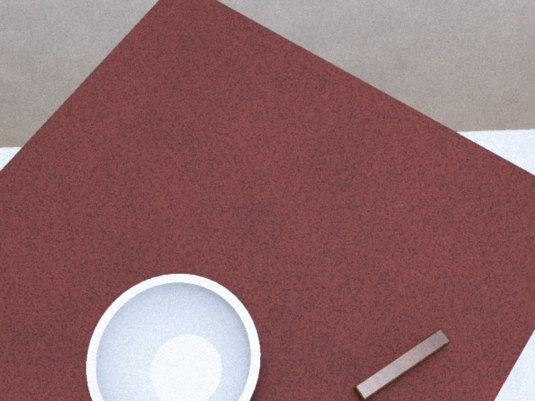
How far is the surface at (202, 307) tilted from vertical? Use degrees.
28
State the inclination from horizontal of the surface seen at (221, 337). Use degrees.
54
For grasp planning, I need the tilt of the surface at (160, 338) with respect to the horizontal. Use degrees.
52
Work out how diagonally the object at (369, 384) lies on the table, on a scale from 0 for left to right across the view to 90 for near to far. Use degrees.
32
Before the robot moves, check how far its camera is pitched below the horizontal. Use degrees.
67
